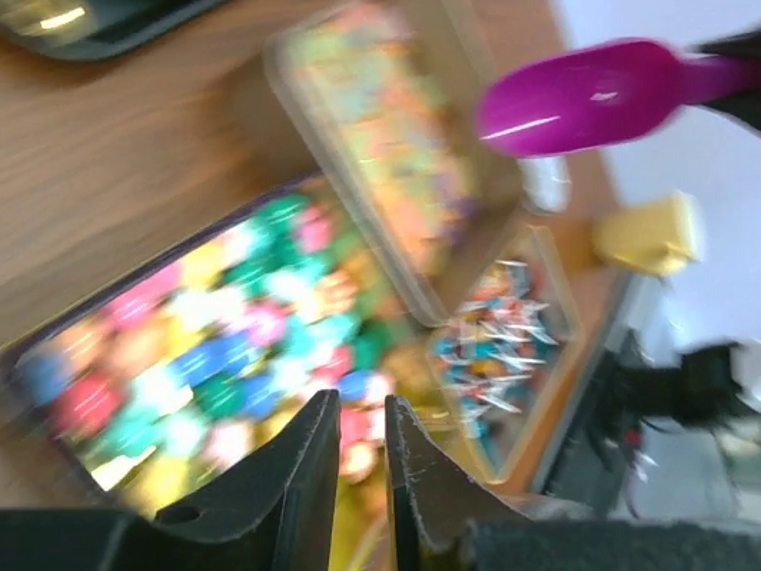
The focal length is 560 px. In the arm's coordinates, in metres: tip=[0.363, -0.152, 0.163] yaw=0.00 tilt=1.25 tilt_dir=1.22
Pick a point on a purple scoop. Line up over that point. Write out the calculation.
Purple scoop: pixel (607, 93)
Going straight down, the gripper lands at: (149, 423)
Error right in the image ≈ 0.166 m
Error up in the image ≈ 0.177 m
Image right, in the arm's axes = (cos(yaw), sin(yaw)) = (cos(0.00), sin(0.00)) = (1.000, 0.000)
Image up, in the arm's axes = (-sin(yaw), cos(yaw)) = (0.000, 1.000)
Move = error right × image right + error up × image up = 0.166 × (1.000, 0.000) + 0.177 × (0.000, 1.000) = (0.166, 0.177) m
New position = tip + move = (0.363, -0.152) + (0.166, 0.177) = (0.529, 0.025) m
Length of the move = √(0.166² + 0.177²) = 0.243 m
Lined up already (within 0.02 m)? 0.243 ≥ 0.02, so no
